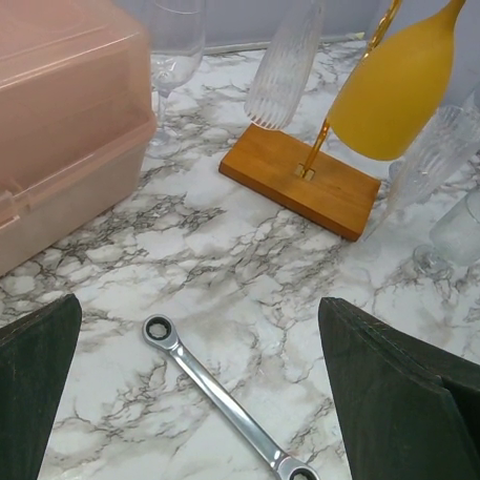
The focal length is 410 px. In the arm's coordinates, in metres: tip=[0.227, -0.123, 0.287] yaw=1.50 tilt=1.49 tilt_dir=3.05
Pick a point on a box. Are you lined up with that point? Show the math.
Box: pixel (19, 123)
Spot straight below the gripper: (144, 449)
Gap right in the picture: about -0.128 m
Gap up in the picture: about 0.190 m
Picture right, in the arm's axes = (cos(yaw), sin(yaw)) = (cos(1.50), sin(1.50)) = (0.071, 0.997)
Picture up, in the arm's axes = (-sin(yaw), cos(yaw)) = (-0.997, 0.071)
Move = gap right * picture right + gap up * picture up = -0.128 * (0.071, 0.997) + 0.190 * (-0.997, 0.071) = (-0.199, -0.114) m
New position = tip + move = (0.227, -0.123) + (-0.199, -0.114) = (0.028, -0.237) m
Length of the move = sqrt((-0.199)^2 + (-0.114)^2) = 0.229 m
Lined up (within 0.02 m)? 0.229 >= 0.02, so no
